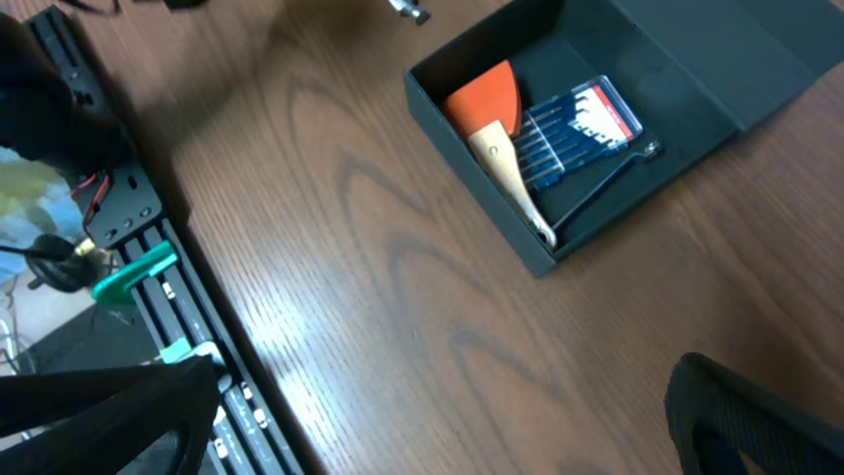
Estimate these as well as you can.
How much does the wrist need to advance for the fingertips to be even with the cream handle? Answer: To be level with the cream handle, the gripper must still advance 30.5 centimeters.
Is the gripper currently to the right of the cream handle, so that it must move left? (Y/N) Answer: N
